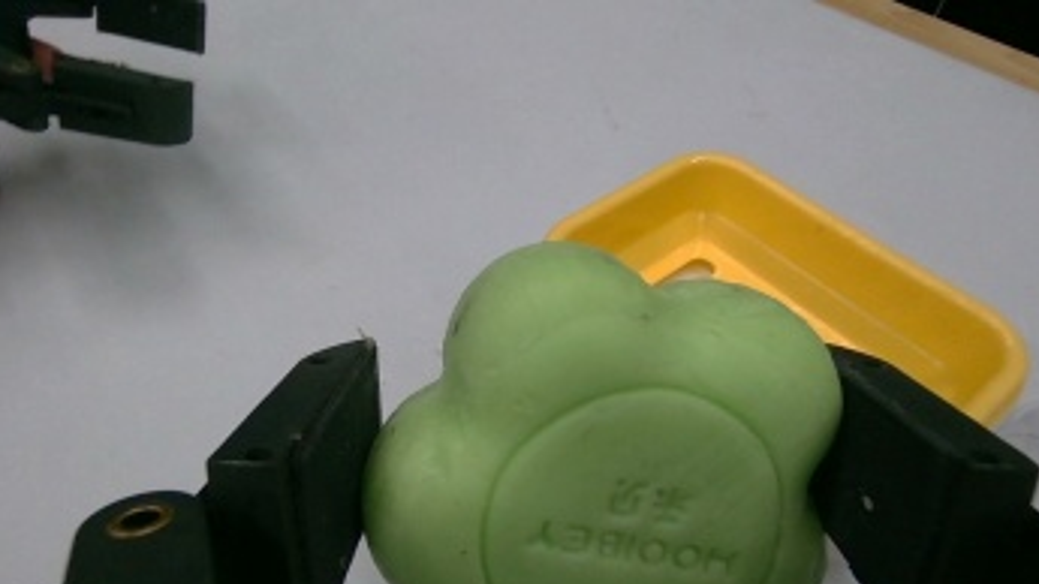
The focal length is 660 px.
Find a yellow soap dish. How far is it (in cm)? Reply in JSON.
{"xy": [706, 218], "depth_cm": 24.2}
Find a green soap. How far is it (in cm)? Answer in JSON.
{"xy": [588, 516], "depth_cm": 7.5}
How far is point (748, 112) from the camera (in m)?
0.313
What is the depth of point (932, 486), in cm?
6.9
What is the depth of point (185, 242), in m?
0.262
